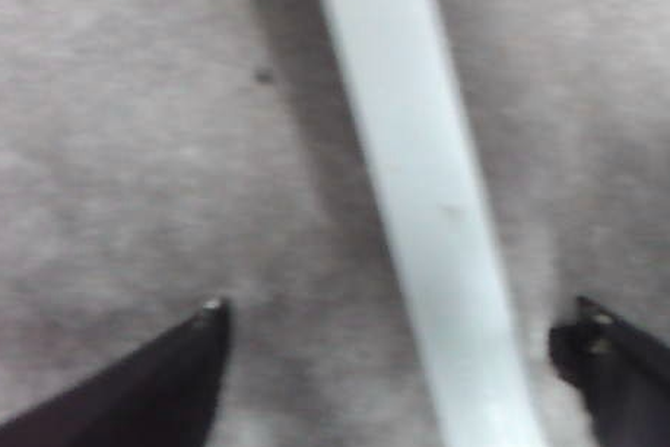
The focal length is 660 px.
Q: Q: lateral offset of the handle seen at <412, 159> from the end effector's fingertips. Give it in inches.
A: 0.1 right
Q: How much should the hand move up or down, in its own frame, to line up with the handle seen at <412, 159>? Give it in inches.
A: 1.3 up
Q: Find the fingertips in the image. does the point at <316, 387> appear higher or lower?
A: lower
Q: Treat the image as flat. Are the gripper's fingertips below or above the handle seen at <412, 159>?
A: below
